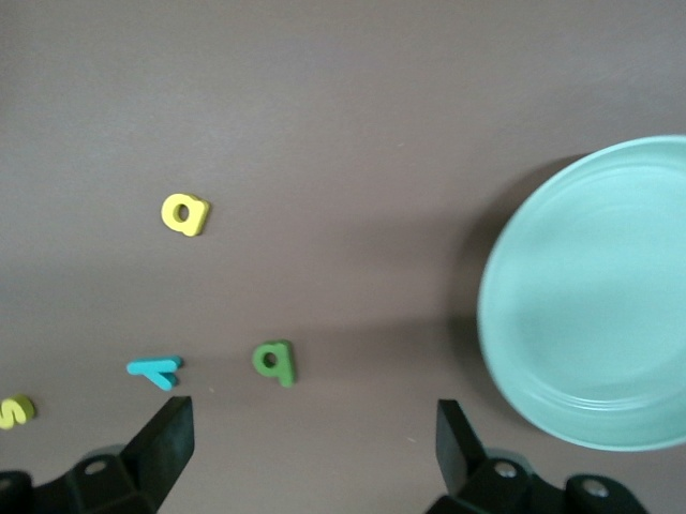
<question>How far does the camera sit from point (460, 142)? Answer in cm.</question>
<answer>25.8 cm</answer>
<question>Would point (60, 375) be more than 10 cm from the camera in this shot? (yes/no)</question>
<answer>Yes</answer>
<question>How far is point (463, 358) from point (460, 142)? Answer in cm.</question>
<answer>14.3 cm</answer>
<question>Is point (441, 414) nearer to the point the photo was taken from than point (300, 273)? (yes/no)</question>
<answer>Yes</answer>
<question>What is the Euclidean distance between point (83, 399) and point (300, 273)? Answer in cm.</question>
<answer>18.7 cm</answer>
<question>How far off is point (482, 427) from whoever took this picture? Answer in cm.</question>
<answer>29.4 cm</answer>
